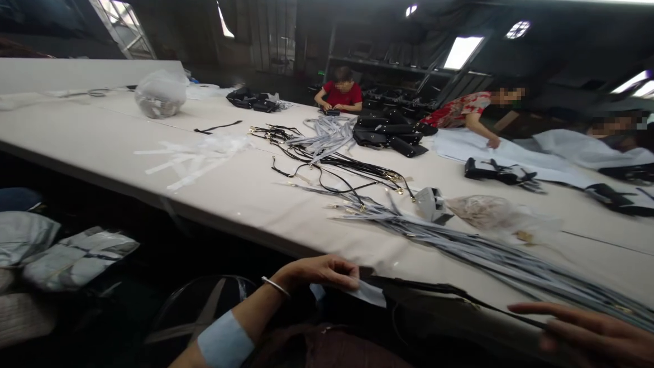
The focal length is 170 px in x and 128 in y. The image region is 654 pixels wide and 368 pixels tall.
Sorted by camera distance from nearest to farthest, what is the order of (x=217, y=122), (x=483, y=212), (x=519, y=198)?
(x=483, y=212), (x=519, y=198), (x=217, y=122)

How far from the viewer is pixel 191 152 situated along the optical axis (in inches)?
34.39

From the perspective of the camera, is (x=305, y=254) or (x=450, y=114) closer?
(x=305, y=254)

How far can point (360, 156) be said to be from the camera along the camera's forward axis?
1139 millimetres

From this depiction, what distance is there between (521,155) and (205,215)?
2.37m

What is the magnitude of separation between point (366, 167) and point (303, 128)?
68.8 centimetres

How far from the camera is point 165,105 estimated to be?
110.4 centimetres

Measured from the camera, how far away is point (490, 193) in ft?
3.45

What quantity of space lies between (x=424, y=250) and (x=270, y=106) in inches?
70.69

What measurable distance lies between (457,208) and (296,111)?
1665 mm

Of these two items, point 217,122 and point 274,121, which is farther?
point 274,121

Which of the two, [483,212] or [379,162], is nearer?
[483,212]

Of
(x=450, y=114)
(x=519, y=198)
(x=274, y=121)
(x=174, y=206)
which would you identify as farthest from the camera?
(x=450, y=114)

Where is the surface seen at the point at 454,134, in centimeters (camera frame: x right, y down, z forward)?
(122.0, -63.6, 175.7)

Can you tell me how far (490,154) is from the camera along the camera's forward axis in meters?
1.51

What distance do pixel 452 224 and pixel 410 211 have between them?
0.597 feet

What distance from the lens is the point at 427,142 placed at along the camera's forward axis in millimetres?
1586

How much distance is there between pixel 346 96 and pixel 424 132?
3.184 feet

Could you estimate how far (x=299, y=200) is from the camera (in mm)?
728

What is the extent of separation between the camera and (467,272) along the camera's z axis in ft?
1.98

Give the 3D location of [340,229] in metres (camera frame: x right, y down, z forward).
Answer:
(0.047, 0.227, 0.647)

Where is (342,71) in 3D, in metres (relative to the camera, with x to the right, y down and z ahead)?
(0.133, -1.381, 1.588)

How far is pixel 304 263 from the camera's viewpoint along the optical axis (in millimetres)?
317
